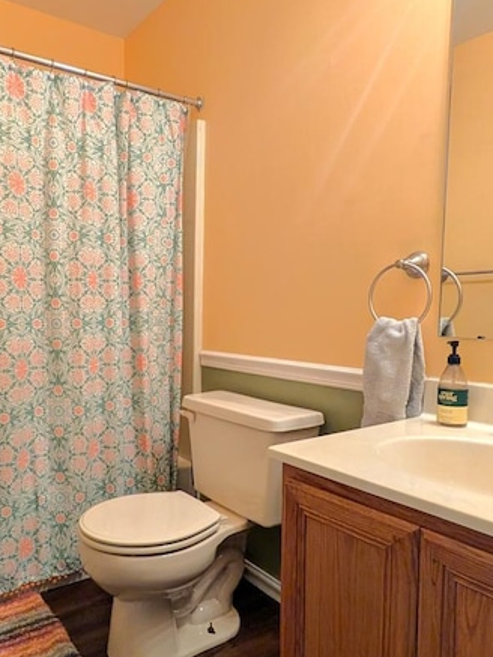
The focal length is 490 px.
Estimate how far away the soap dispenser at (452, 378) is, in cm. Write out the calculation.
Edges: (454, 340), (452, 427)
True size ≈ 20.6 cm
Apparent size = √((454 − 452)² + (427 − 340)²) = 87 px
Depth = focal length × true size / apparent size = 490 × 20.6 / 87 = 116.0 cm
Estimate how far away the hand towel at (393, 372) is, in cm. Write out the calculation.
Edges: (393, 318), (391, 422)
True size ≈ 26.5 cm
Apparent size = √((393 − 391)² + (422 − 318)²) = 104 px
Depth = focal length × true size / apparent size = 490 × 26.5 / 104 = 124.9 cm
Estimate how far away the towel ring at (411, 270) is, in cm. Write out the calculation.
Edges: (421, 252), (422, 323)
True size ≈ 18.6 cm
Apparent size = √((422 − 421)² + (323 − 252)²) = 71 px
Depth = focal length × true size / apparent size = 490 × 18.6 / 71 = 128.4 cm
